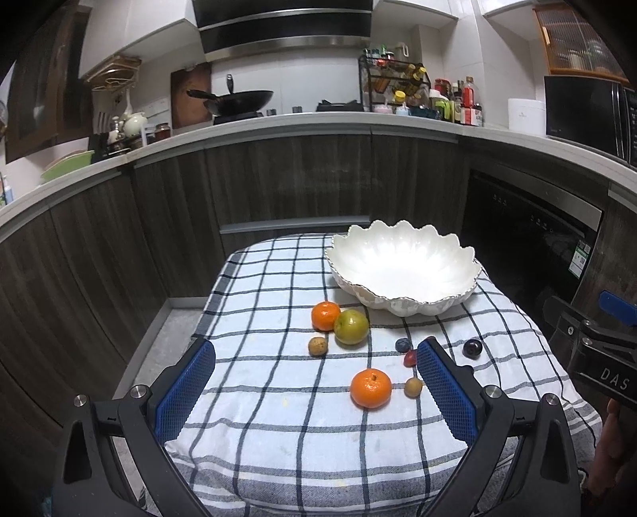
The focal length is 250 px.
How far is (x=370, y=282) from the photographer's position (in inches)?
17.72

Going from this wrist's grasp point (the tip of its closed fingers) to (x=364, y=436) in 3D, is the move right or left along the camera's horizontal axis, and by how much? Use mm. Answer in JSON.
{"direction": "right", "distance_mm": 52}

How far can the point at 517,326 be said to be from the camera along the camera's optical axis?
300 mm

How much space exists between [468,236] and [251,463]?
100.8cm

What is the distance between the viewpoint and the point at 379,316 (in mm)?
376

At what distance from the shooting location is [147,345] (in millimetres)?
862

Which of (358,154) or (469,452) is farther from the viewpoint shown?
(358,154)

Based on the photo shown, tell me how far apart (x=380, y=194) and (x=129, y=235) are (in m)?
1.01

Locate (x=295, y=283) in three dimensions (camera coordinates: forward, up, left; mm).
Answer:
(463, -25, 37)

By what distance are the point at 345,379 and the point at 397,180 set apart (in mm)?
771

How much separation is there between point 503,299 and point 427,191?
0.61 meters

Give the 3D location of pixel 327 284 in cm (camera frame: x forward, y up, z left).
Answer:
(45.7, -2.6, -2.3)

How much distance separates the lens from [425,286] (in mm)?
425

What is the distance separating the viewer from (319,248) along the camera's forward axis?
58.2 centimetres

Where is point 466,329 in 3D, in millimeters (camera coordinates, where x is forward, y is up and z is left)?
(324, -93, -237)

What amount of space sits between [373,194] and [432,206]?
260 mm

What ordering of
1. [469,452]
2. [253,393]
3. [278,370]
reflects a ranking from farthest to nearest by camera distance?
1. [278,370]
2. [253,393]
3. [469,452]

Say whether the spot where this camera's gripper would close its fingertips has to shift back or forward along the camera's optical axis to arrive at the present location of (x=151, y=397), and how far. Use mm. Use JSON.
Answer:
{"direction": "back", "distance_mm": 71}

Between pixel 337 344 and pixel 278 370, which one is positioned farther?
pixel 337 344

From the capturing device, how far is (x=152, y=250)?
93.2 centimetres

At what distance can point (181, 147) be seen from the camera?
0.72 meters

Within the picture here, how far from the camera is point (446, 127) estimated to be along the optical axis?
685 millimetres

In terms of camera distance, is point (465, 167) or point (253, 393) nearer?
point (253, 393)

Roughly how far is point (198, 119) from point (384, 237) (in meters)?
1.26

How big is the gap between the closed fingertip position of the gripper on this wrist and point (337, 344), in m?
0.22

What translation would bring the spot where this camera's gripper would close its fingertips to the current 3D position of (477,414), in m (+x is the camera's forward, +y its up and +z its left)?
(-0.077, -0.010, -0.051)

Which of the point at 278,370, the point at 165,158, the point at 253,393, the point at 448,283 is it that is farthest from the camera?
the point at 165,158
